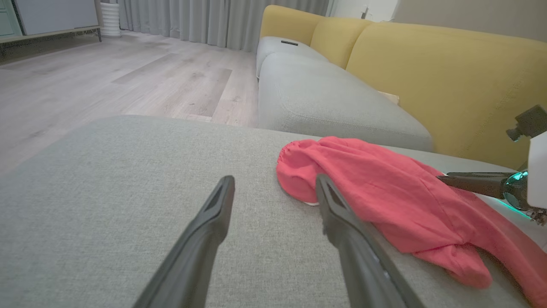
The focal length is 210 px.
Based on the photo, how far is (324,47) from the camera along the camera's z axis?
2005mm

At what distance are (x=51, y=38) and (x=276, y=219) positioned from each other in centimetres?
316.4

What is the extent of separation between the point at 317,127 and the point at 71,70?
1825 millimetres

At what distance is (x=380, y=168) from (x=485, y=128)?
2.198 ft

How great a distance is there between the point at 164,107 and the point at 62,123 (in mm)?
465

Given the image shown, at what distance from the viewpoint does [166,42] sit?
2.795 m

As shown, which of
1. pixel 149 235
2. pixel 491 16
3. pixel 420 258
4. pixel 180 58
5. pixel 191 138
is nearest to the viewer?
pixel 149 235

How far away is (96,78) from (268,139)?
162.1 centimetres

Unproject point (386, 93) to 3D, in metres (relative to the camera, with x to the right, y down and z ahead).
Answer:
(0.559, -0.348, 1.027)

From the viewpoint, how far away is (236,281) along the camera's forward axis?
0.163 m

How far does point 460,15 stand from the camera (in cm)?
101.7

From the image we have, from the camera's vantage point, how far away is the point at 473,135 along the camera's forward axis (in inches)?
24.85

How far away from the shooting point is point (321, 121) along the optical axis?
61.5 centimetres

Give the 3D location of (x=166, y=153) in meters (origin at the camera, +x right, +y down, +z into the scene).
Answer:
(-0.147, -0.014, 0.284)

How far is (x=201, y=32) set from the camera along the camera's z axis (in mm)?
3150

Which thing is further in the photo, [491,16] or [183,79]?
[183,79]

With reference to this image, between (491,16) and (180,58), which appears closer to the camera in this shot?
(491,16)

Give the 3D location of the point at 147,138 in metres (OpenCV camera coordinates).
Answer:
(-0.190, -0.037, 0.312)

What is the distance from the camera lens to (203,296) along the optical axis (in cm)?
6.6

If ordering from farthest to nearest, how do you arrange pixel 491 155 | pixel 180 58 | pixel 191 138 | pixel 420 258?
pixel 180 58, pixel 491 155, pixel 191 138, pixel 420 258

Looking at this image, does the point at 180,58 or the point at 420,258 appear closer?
the point at 420,258

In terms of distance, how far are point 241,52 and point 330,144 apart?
3384mm

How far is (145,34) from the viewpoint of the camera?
9.745ft
